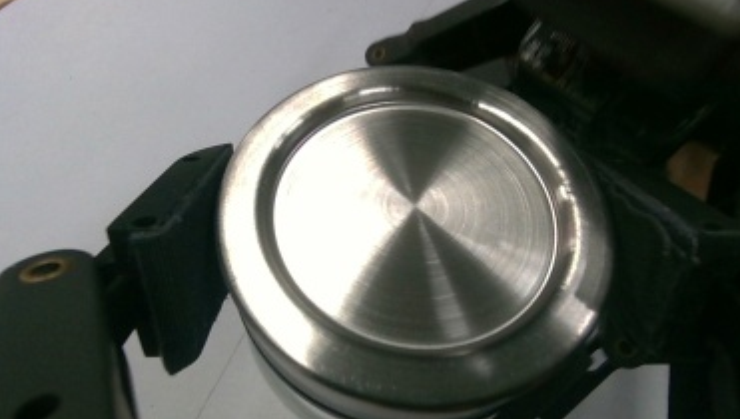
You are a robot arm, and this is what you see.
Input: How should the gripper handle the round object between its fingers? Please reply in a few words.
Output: Grip its sides firmly and evenly.
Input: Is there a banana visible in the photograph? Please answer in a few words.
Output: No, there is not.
Input: Find the depth of the point at (711, 294).
Output: 7.1 cm
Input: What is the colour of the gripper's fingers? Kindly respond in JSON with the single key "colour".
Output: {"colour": "black"}
